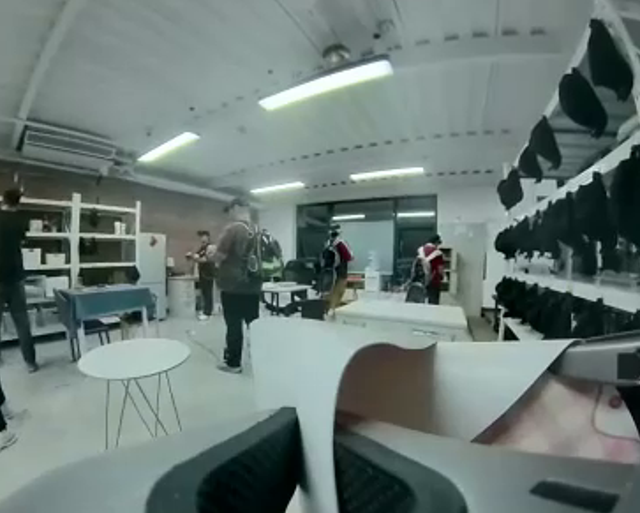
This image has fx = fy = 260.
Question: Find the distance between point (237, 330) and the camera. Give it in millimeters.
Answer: Its depth is about 2163 mm.

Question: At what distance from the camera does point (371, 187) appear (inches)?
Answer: About 196.7 in.

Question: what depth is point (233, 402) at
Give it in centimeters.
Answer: I'd say 173.1 cm.

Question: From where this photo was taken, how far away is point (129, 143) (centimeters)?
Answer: Close to 309.6 cm.

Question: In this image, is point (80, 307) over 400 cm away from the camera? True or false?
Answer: False

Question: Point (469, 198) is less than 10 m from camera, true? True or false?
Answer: True

